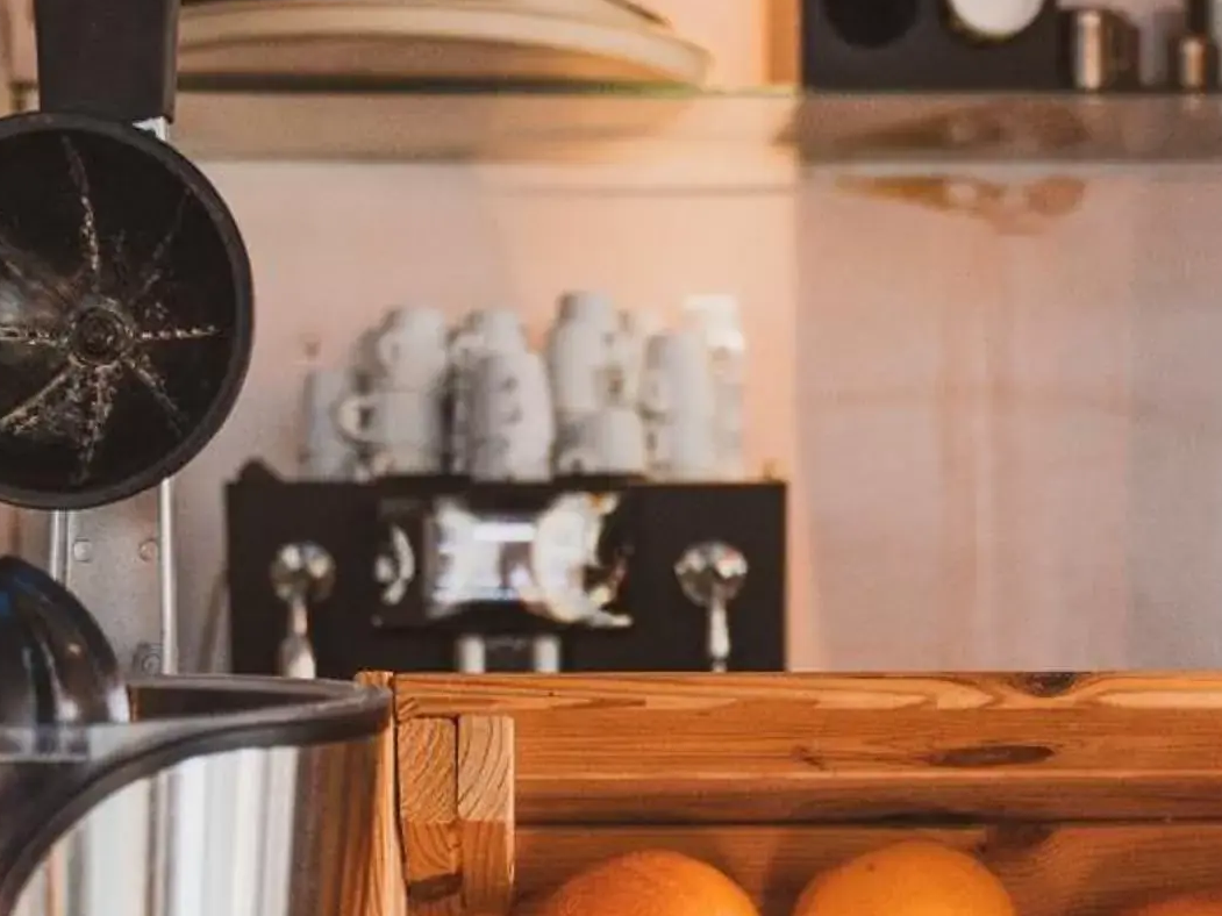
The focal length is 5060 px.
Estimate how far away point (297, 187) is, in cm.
333.3
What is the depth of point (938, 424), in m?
3.37
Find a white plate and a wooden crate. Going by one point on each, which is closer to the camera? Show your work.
White plate: pixel (422, 45), depth ≈ 313.0 cm
Wooden crate: pixel (1067, 872), depth ≈ 166.4 cm
Depths: 166.4 < 313.0
Closer to the camera: wooden crate
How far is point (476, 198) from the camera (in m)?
3.34
